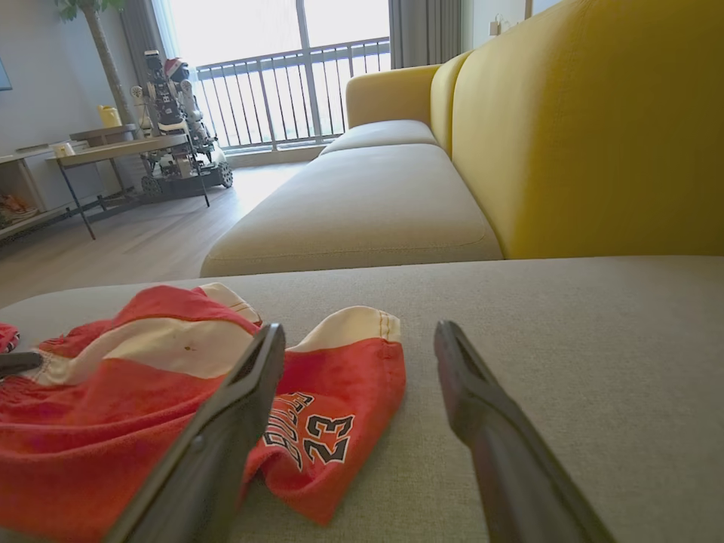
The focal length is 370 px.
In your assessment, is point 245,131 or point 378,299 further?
point 245,131

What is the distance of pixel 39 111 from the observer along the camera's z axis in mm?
2621

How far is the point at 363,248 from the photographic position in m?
0.662

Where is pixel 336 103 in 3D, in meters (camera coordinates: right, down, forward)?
(-0.260, -1.705, 3.934)

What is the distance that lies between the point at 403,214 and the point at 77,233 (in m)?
2.546

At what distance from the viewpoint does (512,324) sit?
316 millimetres

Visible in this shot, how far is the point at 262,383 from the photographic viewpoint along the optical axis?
85 millimetres

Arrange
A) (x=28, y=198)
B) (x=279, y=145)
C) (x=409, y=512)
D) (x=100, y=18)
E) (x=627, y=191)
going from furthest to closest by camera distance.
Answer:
1. (x=279, y=145)
2. (x=100, y=18)
3. (x=28, y=198)
4. (x=627, y=191)
5. (x=409, y=512)

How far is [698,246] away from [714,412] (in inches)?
17.61

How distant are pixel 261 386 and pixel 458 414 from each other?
4.6cm

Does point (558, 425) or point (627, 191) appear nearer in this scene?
point (558, 425)

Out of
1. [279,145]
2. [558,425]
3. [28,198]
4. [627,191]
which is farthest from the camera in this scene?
[279,145]

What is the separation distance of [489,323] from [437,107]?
6.744 feet

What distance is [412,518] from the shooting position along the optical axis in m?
0.182

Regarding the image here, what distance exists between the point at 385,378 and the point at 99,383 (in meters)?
0.171

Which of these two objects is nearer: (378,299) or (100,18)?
(378,299)

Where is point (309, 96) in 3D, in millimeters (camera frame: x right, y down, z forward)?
(-538, -1788, 3942)

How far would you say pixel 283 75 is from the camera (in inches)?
153.44

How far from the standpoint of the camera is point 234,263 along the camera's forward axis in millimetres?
698

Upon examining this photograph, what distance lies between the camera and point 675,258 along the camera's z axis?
17.56 inches

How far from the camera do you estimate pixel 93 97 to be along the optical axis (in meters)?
3.108

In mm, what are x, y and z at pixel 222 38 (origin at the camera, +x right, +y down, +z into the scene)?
(-1396, -2330, 3847)

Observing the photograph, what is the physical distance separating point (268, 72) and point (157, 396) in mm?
4323
